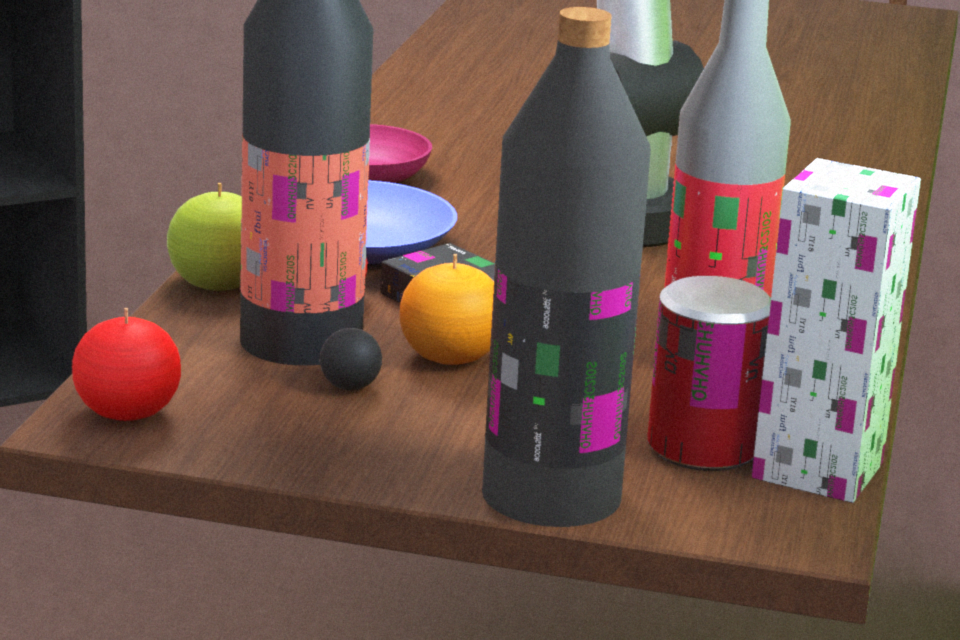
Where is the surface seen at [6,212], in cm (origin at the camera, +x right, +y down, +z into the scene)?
(-70.6, -16.0, 341.7)

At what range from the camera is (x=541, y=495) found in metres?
1.396

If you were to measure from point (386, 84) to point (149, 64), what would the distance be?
2.647 m

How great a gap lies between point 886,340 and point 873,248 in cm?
7.8

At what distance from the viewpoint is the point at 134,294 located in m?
3.635

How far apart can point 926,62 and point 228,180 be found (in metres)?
1.977

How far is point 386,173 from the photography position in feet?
6.317

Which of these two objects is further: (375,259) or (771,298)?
(375,259)

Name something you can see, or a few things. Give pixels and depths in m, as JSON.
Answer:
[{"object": "can", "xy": [708, 372], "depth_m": 1.454}, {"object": "ball", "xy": [351, 359], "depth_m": 1.547}]

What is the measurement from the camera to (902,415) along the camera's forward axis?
132.23 inches

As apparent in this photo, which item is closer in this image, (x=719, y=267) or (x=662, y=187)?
(x=719, y=267)

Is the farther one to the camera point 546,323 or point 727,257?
point 727,257

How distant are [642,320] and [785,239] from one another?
31.3 cm

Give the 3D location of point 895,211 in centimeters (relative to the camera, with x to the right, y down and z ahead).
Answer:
(25.2, -6.6, 138.8)

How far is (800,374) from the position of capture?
1.438 m

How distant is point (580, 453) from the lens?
138.6 centimetres

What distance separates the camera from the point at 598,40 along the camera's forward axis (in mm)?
1316

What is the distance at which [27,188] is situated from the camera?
315.1cm
